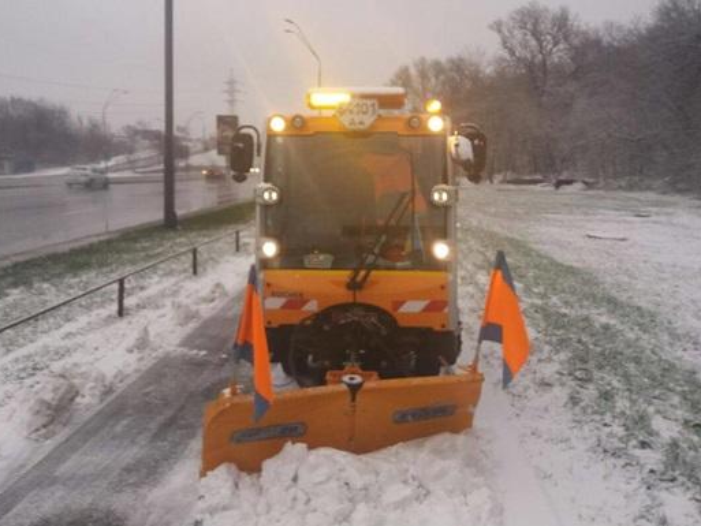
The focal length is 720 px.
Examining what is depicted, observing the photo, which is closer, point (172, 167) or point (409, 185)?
point (409, 185)

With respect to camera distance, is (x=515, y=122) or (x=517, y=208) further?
(x=515, y=122)

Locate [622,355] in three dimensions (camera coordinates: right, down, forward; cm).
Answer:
(314, 107, 835)

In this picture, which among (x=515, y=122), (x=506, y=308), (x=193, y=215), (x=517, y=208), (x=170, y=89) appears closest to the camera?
(x=506, y=308)

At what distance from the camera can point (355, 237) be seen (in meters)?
6.03

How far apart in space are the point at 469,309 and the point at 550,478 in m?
5.81

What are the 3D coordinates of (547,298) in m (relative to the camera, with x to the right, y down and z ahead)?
(3.26, 0.59, 11.96)

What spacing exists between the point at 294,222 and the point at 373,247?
0.74 m

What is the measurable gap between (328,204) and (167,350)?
3.26 metres

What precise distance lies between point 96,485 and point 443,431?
2.48 metres

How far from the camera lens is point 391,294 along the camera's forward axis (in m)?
5.86

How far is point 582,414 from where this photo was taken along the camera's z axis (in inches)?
249

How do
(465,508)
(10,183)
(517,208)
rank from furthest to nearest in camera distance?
(10,183), (517,208), (465,508)

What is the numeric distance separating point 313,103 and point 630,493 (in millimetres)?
4269

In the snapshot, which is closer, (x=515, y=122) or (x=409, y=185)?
(x=409, y=185)

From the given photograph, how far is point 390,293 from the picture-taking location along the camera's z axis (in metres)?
5.86

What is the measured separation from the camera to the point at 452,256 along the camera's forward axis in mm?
6034

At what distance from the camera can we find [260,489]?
4570 millimetres

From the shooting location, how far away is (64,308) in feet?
34.5

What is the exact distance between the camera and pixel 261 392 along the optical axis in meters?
4.57

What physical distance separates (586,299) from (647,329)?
2.12m

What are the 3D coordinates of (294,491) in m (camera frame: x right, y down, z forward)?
(-0.35, 1.42, 4.44)

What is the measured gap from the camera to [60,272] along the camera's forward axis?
522 inches
